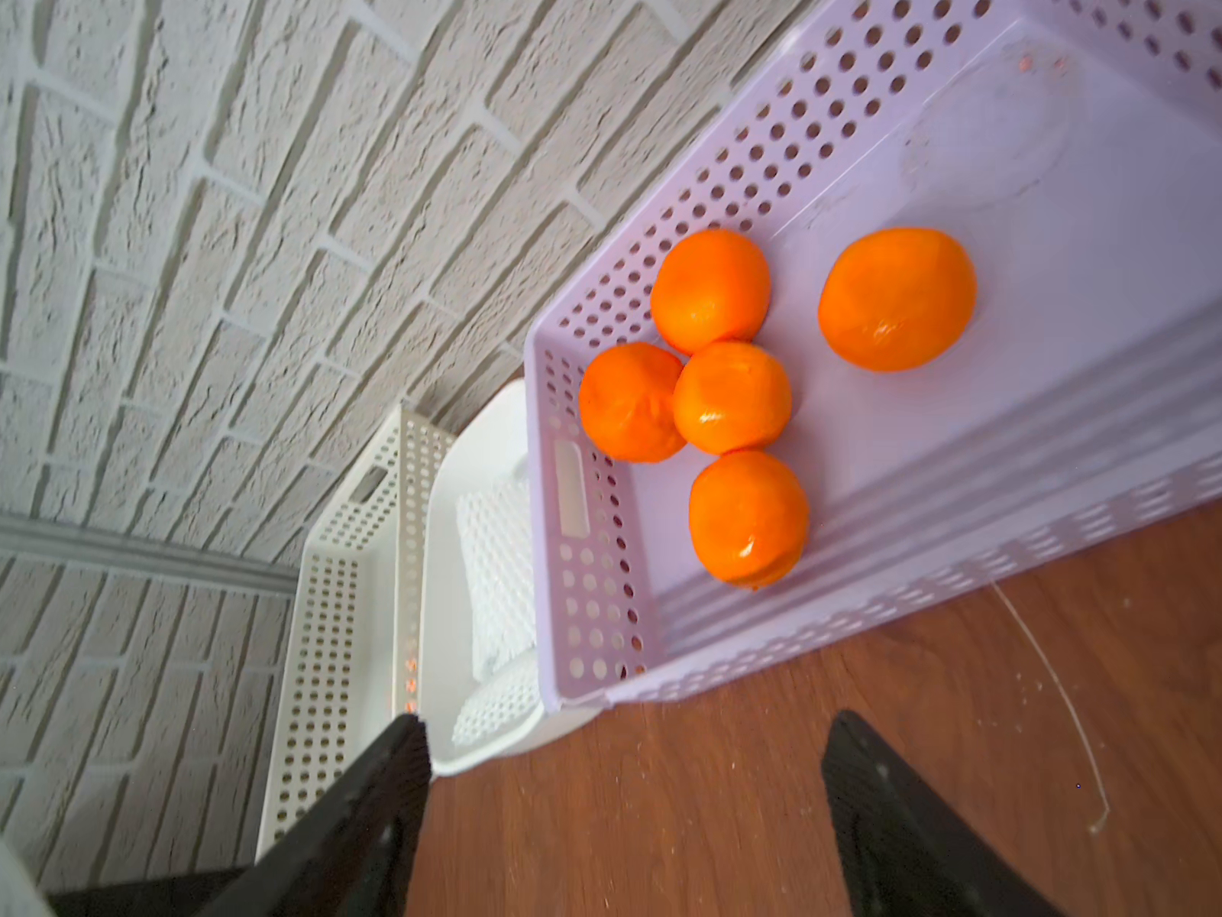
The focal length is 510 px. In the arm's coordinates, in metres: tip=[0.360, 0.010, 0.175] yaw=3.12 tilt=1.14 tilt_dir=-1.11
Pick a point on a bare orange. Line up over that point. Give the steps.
Bare orange: at (747, 498)
Going straight down, the gripper lands at: (934, 740)
Offset right in the picture ≈ -0.044 m
Offset up in the picture ≈ 0.093 m
Picture right, in the arm's axes = (cos(yaw), sin(yaw)) = (cos(3.12), sin(3.12)) = (-1.000, 0.022)
Picture up, in the arm's axes = (-sin(yaw), cos(yaw)) = (-0.022, -1.000)
Move = offset right * picture right + offset up * picture up = -0.044 * (-1.000, 0.022) + 0.093 * (-0.022, -1.000) = (0.042, -0.094) m
Goal = tip + move = (0.360, 0.010) + (0.042, -0.094) = (0.402, -0.084) m
Length of the move = sqrt(0.042^2 + (-0.094)^2) = 0.103 m
Already lined up (within 0.02 m)? 0.103 >= 0.02, so no
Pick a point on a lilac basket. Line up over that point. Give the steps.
Lilac basket: at (1144, 154)
Going straight down, the gripper lands at: (934, 740)
Offset right in the picture ≈ 0.127 m
Offset up in the picture ≈ 0.196 m
Picture right, in the arm's axes = (cos(yaw), sin(yaw)) = (cos(3.12), sin(3.12)) = (-1.000, 0.022)
Picture up, in the arm's axes = (-sin(yaw), cos(yaw)) = (-0.022, -1.000)
Move = offset right * picture right + offset up * picture up = 0.127 * (-1.000, 0.022) + 0.196 * (-0.022, -1.000) = (-0.131, -0.193) m
Goal = tip + move = (0.360, 0.010) + (-0.131, -0.193) = (0.229, -0.183) m
Length of the move = sqrt((-0.131)^2 + (-0.193)^2) = 0.233 m
Already lined up (within 0.02 m)? 0.233 >= 0.02, so no
